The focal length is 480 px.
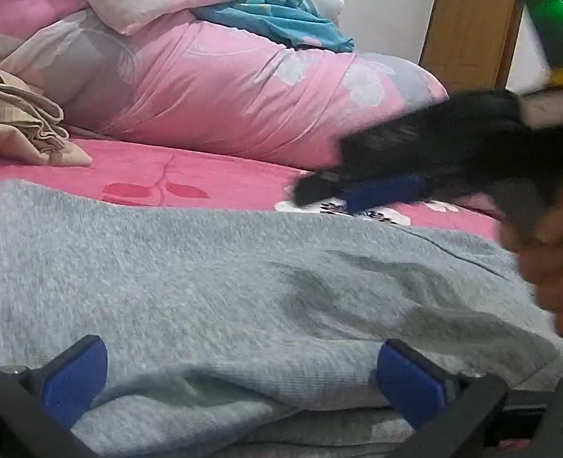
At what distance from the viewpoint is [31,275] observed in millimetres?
169

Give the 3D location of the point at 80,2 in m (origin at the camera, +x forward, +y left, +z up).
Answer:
(0.543, 0.263, 0.304)

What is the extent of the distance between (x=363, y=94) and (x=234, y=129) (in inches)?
10.27

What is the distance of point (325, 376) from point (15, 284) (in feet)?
0.38

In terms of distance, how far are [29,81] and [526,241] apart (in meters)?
0.59

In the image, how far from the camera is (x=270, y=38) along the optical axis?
80.4 cm

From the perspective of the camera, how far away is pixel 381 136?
19.4 cm

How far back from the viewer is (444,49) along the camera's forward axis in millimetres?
2506

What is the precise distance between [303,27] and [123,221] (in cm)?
73.7

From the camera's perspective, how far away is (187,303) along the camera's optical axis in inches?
7.14

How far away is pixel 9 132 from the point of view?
1.283 feet

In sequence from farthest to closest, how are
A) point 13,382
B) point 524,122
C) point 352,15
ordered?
point 352,15
point 524,122
point 13,382

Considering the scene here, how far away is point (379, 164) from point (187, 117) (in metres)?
0.49

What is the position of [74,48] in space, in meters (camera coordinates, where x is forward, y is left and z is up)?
(0.537, 0.261, 0.233)

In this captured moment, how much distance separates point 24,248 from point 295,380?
0.436 feet

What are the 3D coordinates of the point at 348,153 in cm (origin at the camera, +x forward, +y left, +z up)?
(20.4, -2.9, 3.3)

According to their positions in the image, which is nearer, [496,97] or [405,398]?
[405,398]

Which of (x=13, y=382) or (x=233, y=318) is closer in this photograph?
(x=13, y=382)

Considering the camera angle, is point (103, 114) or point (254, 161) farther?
point (254, 161)

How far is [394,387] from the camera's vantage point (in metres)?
0.12

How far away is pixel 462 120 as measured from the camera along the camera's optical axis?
0.570 ft

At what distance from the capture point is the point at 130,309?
0.17 metres

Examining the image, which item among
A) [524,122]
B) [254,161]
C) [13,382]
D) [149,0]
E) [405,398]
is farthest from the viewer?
[254,161]
